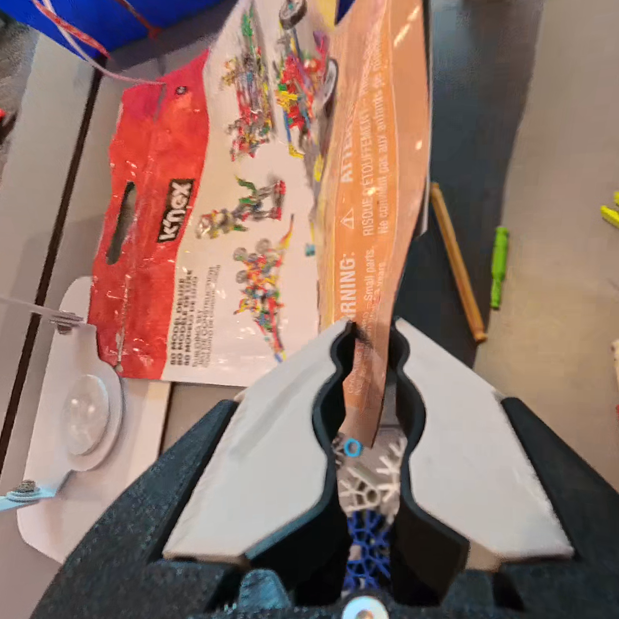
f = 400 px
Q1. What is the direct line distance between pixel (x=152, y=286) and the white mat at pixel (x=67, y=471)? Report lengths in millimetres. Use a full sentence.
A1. A string stretched from pixel (x=152, y=286) to the white mat at pixel (x=67, y=471) would measure 159 mm.

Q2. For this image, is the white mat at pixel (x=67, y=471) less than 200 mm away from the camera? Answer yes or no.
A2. No.

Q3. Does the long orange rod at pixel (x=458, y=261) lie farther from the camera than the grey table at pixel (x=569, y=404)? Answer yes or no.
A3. Yes.

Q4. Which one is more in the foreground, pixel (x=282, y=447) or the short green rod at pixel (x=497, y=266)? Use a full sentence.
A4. For pixel (x=282, y=447) versus the short green rod at pixel (x=497, y=266), closer to the camera is pixel (x=282, y=447).

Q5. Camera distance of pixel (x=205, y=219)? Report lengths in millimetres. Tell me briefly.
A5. The z-distance from the camera to pixel (x=205, y=219) is 306 mm.

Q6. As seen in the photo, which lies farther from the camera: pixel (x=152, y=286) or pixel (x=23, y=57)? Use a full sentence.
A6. From the camera's viewpoint, the farther of pixel (x=152, y=286) and pixel (x=23, y=57) is pixel (x=23, y=57).

